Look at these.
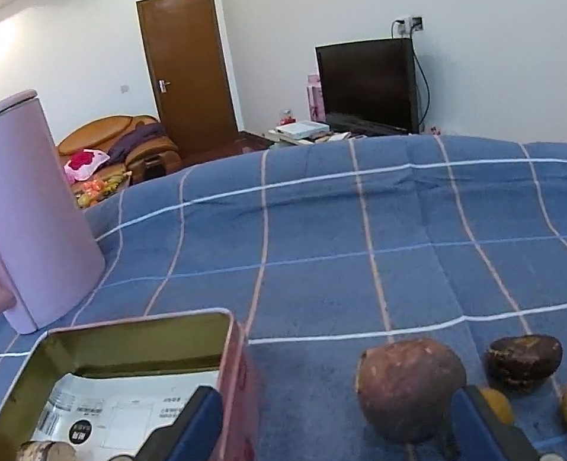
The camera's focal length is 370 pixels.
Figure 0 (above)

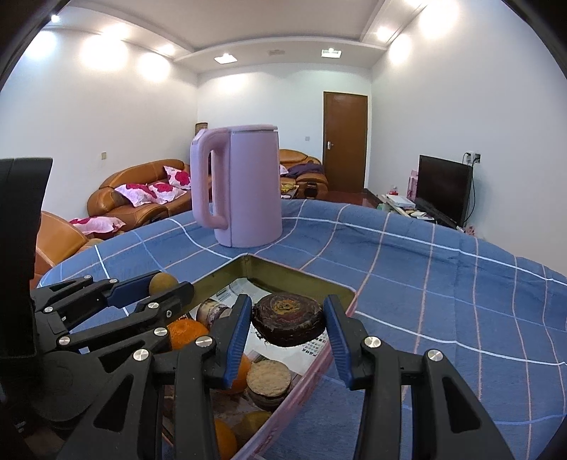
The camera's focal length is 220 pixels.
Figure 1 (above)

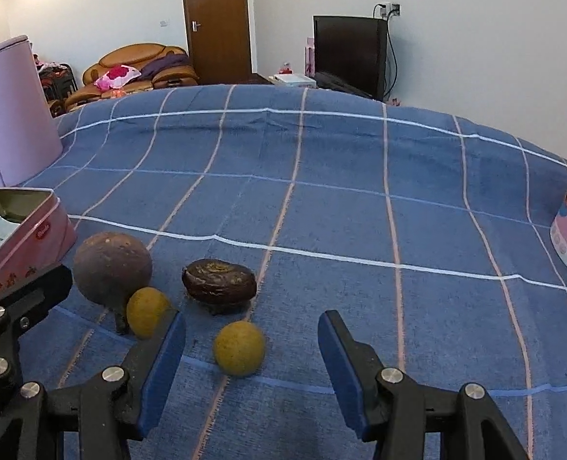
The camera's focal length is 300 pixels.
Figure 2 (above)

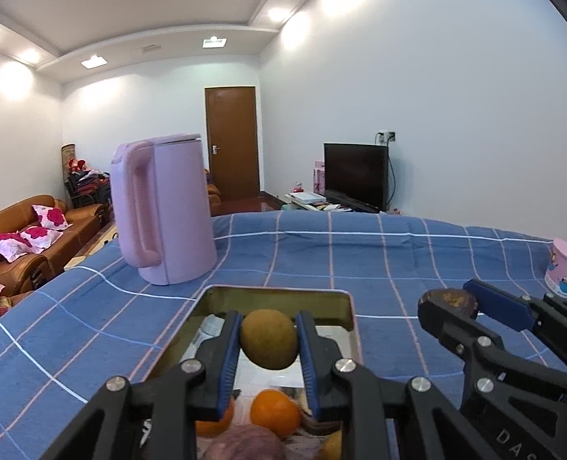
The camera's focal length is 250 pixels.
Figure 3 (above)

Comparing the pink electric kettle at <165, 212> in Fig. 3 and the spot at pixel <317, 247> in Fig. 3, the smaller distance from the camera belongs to the pink electric kettle at <165, 212> in Fig. 3.
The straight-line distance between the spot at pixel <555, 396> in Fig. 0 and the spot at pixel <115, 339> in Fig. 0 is 254 mm.
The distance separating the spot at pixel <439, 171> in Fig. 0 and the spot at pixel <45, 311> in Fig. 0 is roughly 399 mm.
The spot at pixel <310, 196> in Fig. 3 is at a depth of 2257 mm.
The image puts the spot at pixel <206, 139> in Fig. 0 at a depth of 4181 mm.
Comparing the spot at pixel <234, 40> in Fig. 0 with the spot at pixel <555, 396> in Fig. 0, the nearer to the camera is the spot at pixel <555, 396> in Fig. 0.
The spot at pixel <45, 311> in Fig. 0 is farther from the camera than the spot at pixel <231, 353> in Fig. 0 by 137 mm.
